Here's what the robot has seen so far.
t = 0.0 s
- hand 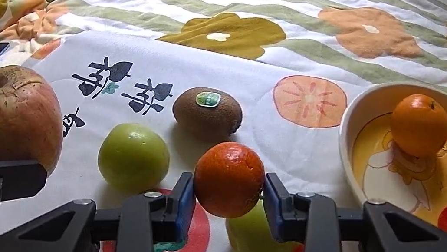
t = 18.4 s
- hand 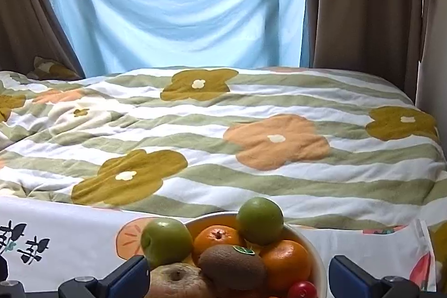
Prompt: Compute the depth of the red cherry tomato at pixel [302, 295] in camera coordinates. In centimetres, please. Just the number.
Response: 31.5

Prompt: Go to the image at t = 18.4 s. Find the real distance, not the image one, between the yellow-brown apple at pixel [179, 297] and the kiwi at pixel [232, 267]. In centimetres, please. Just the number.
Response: 5.6

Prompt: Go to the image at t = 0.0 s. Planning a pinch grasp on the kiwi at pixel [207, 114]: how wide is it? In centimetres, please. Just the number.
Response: 6.0

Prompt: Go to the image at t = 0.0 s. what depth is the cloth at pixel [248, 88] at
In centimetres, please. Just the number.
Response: 34.6

